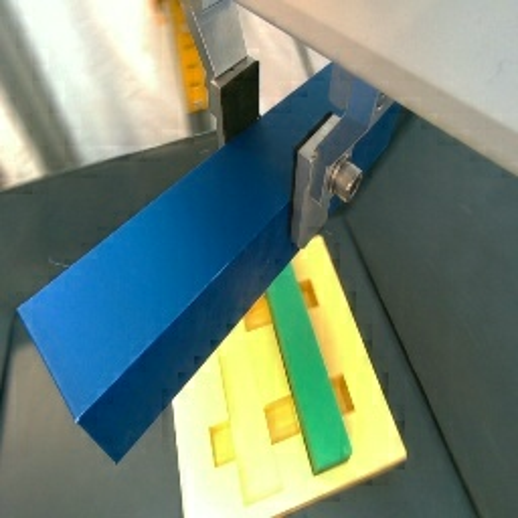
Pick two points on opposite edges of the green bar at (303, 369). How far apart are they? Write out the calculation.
True size ≈ 3.9 cm
Opposite edges: (288, 373), (323, 364)
Size in pixels = sqrt((323 - 288)^2 + (373 - 364)^2) = 36 px
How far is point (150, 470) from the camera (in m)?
0.373
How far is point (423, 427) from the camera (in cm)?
38.4
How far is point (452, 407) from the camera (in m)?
0.367
